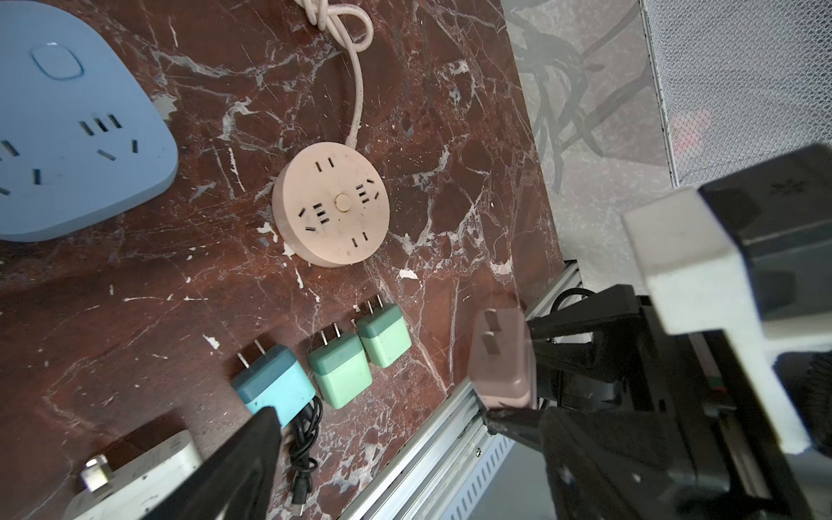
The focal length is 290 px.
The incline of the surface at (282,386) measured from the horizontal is 6°.
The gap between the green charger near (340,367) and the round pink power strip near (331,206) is 2 inches.
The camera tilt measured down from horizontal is 49°.
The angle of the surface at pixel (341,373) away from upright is 87°.
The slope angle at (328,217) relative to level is 2°.
